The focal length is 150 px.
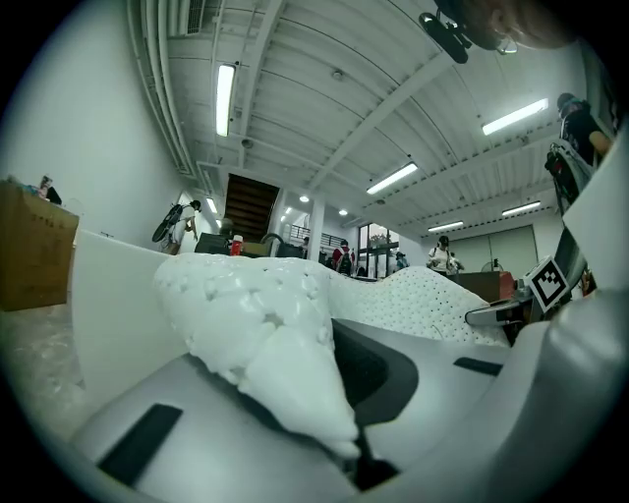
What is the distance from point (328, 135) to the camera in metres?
2.032

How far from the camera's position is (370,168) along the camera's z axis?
263.0 cm

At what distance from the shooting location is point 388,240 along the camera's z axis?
4725 mm

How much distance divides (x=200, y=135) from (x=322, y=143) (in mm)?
2297

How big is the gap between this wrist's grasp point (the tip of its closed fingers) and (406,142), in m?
2.885

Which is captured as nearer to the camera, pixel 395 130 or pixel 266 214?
pixel 395 130

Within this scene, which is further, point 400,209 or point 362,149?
point 400,209

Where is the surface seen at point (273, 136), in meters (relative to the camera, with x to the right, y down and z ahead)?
(-0.737, -1.935, 2.105)

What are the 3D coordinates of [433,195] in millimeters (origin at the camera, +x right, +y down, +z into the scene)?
(2837, -1339, 2951)

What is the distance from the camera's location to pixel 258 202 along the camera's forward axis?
359.0cm

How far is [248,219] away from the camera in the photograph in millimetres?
3936

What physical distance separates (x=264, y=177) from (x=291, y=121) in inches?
54.68

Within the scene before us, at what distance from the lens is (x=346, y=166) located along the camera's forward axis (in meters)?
2.690

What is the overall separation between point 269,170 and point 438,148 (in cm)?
328.1

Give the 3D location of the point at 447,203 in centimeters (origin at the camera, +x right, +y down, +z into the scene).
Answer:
(348.4, -123.4, 312.5)

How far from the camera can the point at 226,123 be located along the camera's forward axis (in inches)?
59.28

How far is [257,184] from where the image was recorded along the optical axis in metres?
3.280

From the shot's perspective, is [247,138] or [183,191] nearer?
[247,138]

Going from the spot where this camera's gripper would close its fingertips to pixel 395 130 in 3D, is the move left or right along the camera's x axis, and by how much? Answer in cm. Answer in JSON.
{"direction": "right", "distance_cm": 116.2}

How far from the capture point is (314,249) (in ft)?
10.460

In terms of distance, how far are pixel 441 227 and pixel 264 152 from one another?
5.237 m

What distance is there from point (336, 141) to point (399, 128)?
1.016 metres

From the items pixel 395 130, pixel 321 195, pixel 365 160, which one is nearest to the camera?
pixel 395 130

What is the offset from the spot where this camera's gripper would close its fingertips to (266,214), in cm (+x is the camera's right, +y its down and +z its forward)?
(-137.3, -101.1, 374.1)

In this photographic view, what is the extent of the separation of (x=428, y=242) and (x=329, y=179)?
433.2cm

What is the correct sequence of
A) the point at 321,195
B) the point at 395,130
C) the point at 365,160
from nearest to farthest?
1. the point at 395,130
2. the point at 365,160
3. the point at 321,195
